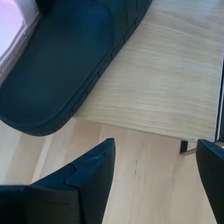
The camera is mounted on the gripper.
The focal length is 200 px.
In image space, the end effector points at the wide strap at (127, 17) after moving up.
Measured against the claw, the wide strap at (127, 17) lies left.
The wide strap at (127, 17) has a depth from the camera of 20.6 centimeters.
